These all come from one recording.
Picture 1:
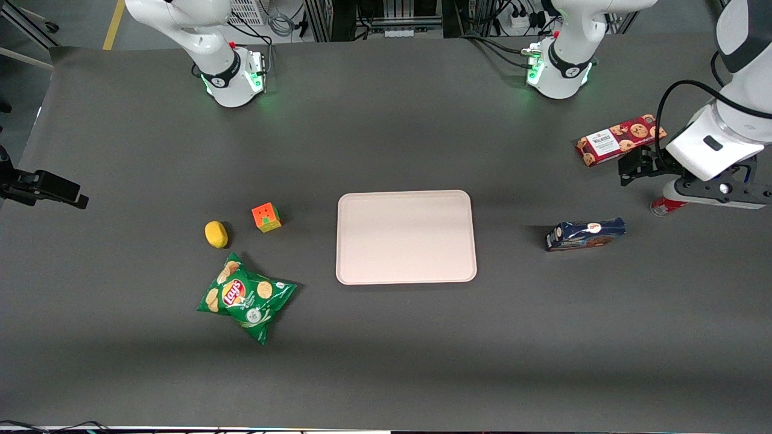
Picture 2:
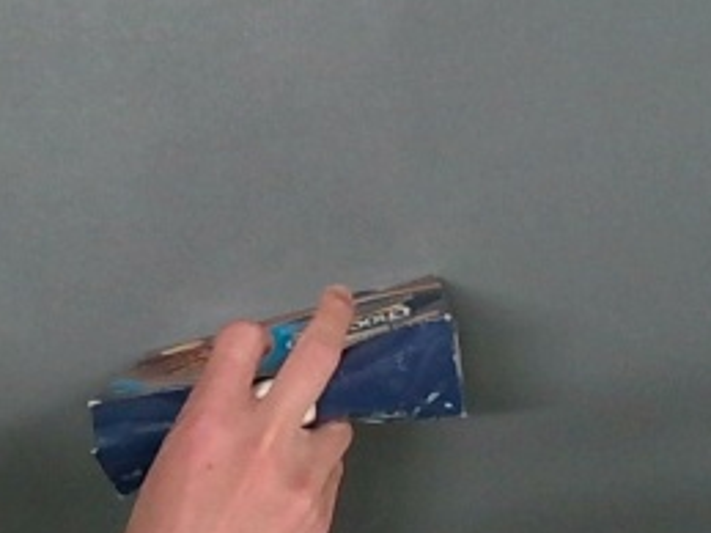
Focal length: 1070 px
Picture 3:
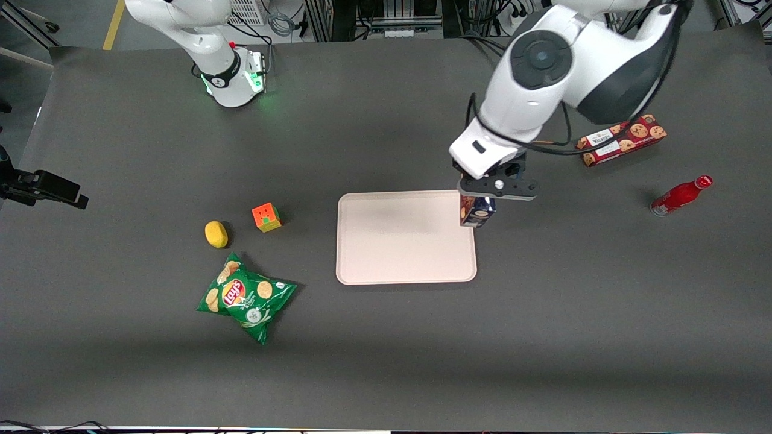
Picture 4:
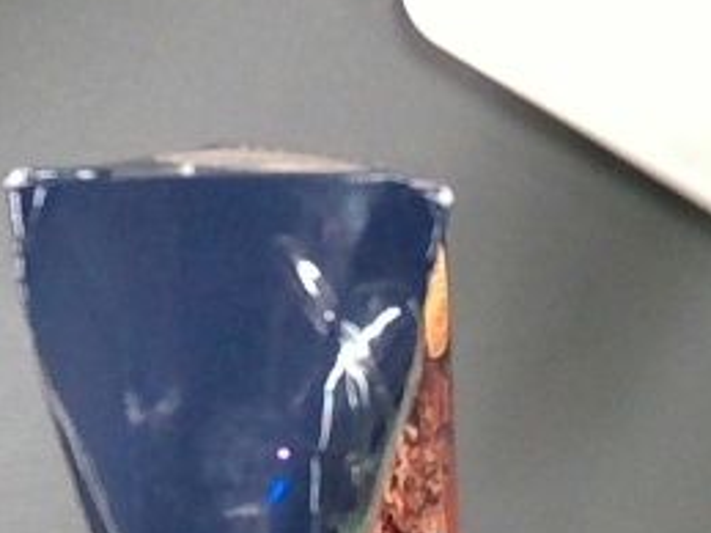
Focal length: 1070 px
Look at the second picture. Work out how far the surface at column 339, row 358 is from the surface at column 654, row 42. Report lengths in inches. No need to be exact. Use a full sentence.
The 3D distance between the surface at column 339, row 358 and the surface at column 654, row 42 comes to 9 in.
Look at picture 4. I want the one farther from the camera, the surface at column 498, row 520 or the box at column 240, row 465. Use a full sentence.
Of the surface at column 498, row 520 and the box at column 240, row 465, the more remote from the camera is the surface at column 498, row 520.
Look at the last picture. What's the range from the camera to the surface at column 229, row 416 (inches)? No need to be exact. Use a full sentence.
The photo places the surface at column 229, row 416 at a depth of 4 in.
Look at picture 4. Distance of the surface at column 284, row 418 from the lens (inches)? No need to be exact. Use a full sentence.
Measured from the camera, the surface at column 284, row 418 is 4 in away.
